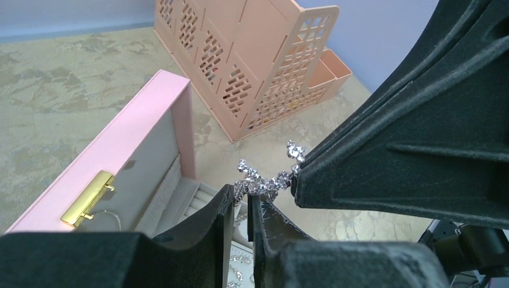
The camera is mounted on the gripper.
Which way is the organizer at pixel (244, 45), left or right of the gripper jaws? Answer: left
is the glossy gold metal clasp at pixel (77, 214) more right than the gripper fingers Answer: Nope
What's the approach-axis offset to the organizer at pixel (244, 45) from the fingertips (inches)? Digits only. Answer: 10.6
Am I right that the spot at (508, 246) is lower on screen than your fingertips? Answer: Yep
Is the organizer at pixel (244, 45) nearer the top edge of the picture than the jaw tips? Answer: Yep
